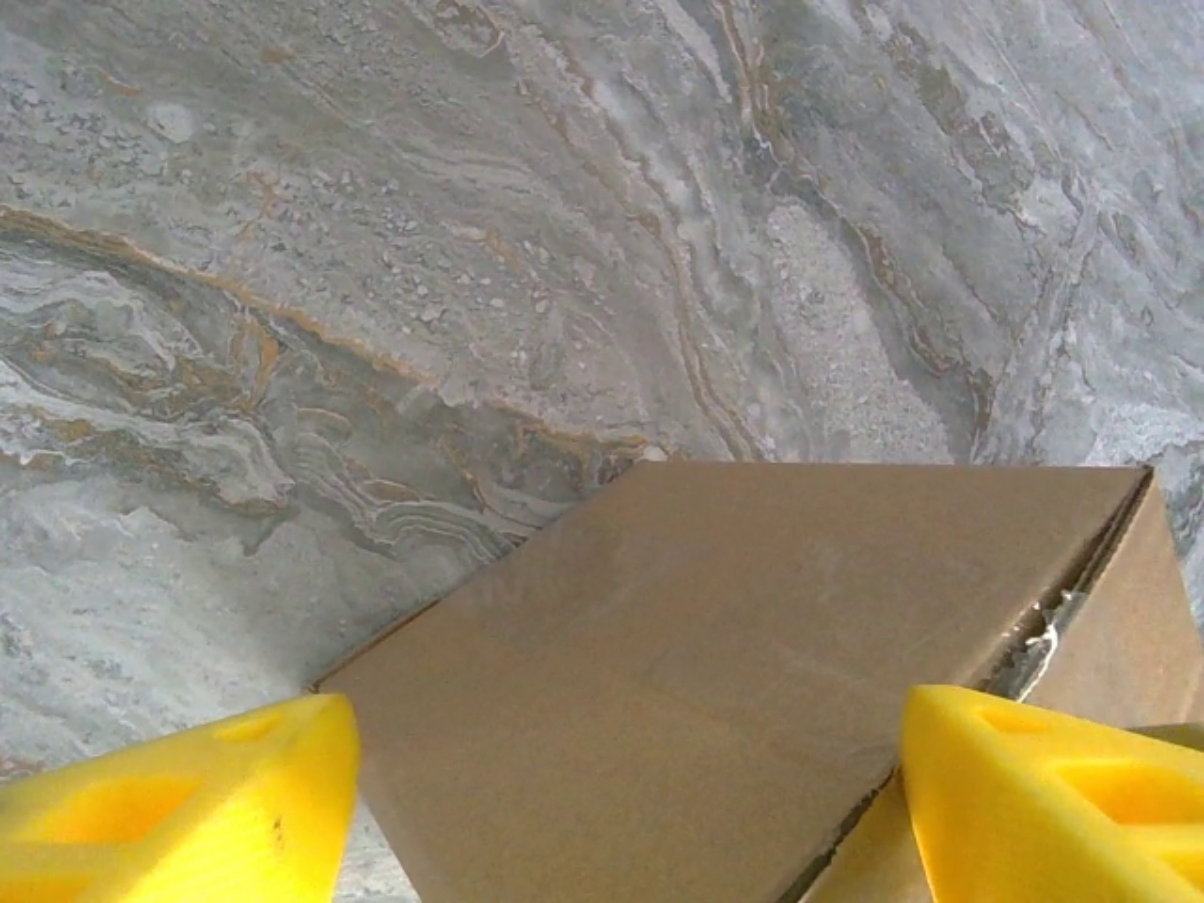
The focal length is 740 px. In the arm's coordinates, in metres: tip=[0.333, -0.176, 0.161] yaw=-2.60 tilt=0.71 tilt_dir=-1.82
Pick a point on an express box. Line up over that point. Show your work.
Express box: at (715, 640)
Where the gripper would land: (366, 582)
Error right in the picture: about 0.033 m
Error up in the picture: about 0.002 m
Picture right, in the arm's axes = (cos(yaw), sin(yaw)) = (cos(-2.60), sin(-2.60)) = (-0.857, -0.516)
Picture up, in the arm's axes = (-sin(yaw), cos(yaw)) = (0.516, -0.857)
Move = error right * picture right + error up * picture up = 0.033 * (-0.857, -0.516) + 0.002 * (0.516, -0.857) = (-0.027, -0.019) m
New position = tip + move = (0.333, -0.176) + (-0.027, -0.019) = (0.306, -0.195) m
Distance to move = sqrt((-0.027)^2 + (-0.019)^2) = 0.033 m
Already lined up (within 0.02 m)? 0.033 >= 0.02, so no
